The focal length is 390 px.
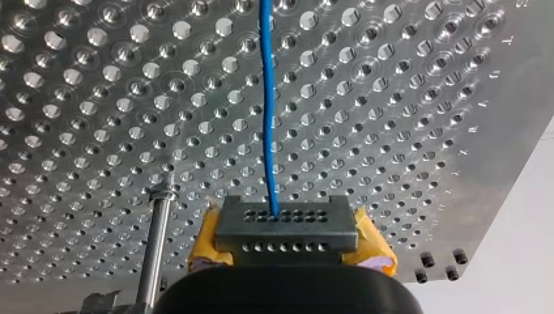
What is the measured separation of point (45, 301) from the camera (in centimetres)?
37.1

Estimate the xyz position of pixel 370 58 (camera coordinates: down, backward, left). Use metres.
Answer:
(-0.058, -0.207, -0.048)

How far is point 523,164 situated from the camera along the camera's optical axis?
0.907 feet

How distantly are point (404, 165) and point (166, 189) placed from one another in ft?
0.536

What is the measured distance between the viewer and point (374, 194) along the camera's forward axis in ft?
0.948

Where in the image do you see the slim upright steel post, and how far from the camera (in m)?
(158, 241), 0.250 m

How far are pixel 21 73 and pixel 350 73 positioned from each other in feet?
0.558

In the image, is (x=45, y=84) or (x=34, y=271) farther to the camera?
(x=34, y=271)

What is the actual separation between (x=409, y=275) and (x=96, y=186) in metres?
0.292

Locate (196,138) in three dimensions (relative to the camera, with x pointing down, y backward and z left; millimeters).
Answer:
(-18, -238, 50)

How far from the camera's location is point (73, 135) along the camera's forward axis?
0.231m

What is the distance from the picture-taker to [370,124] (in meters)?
0.240

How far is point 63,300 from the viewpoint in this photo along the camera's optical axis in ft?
1.217

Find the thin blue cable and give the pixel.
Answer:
[268,118]

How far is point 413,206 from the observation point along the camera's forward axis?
0.303 metres

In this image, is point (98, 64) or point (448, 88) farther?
point (448, 88)

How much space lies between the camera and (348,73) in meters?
0.213

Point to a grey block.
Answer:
(285,226)

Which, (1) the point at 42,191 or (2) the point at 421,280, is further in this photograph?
(2) the point at 421,280

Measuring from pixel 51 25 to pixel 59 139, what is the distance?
0.073m

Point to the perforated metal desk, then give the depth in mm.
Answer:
(404,98), 228 mm
